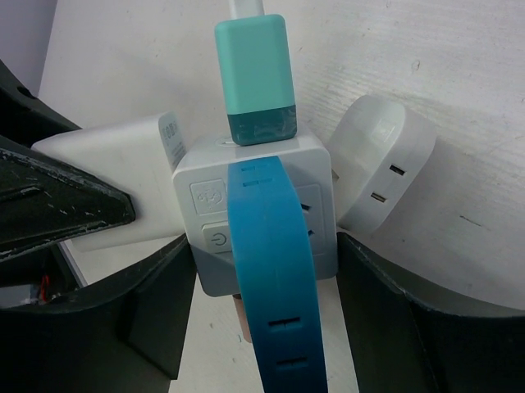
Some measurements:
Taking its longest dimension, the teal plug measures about 0.044 m.
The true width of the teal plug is 0.026 m.
